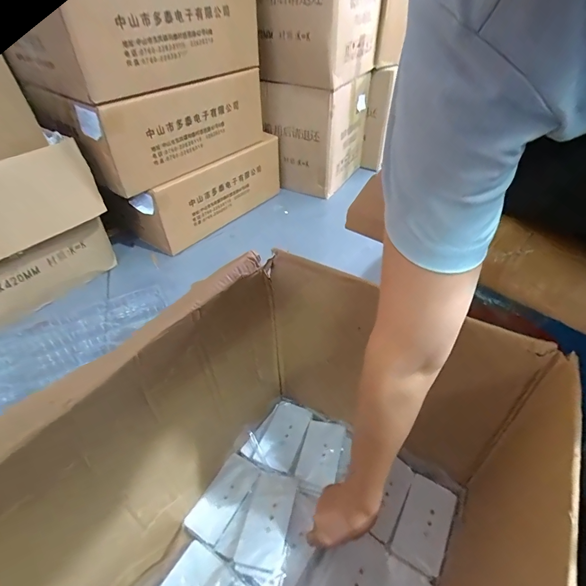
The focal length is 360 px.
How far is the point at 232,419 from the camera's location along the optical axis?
25.92 inches

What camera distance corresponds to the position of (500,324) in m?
0.407

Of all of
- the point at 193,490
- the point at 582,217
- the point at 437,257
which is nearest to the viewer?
the point at 437,257

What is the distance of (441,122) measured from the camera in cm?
19.4

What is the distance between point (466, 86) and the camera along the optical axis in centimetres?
17.7

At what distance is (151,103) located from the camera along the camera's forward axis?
3.022ft

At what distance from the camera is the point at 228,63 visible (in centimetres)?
105.0

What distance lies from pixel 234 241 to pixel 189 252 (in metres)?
0.181

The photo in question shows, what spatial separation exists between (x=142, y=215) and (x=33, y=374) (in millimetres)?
536

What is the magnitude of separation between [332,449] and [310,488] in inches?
3.38

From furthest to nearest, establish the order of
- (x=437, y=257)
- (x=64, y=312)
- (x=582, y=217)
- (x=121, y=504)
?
1. (x=64, y=312)
2. (x=121, y=504)
3. (x=582, y=217)
4. (x=437, y=257)

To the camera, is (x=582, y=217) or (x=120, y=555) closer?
(x=582, y=217)

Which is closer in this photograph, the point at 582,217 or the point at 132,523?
the point at 582,217

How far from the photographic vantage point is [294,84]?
1216 mm

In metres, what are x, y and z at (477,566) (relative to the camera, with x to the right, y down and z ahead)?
(0.205, 0.305, 0.396)

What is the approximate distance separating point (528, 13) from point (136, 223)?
115.9 centimetres

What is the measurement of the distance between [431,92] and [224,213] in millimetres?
1177

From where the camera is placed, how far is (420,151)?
0.216 metres

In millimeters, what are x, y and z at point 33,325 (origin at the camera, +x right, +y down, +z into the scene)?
(-684, 86, 939)

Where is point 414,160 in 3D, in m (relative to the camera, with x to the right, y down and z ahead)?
(0.077, -0.083, 0.223)

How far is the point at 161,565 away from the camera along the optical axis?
0.574 metres

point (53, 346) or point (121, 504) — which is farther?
point (53, 346)

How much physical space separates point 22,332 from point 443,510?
1034 mm
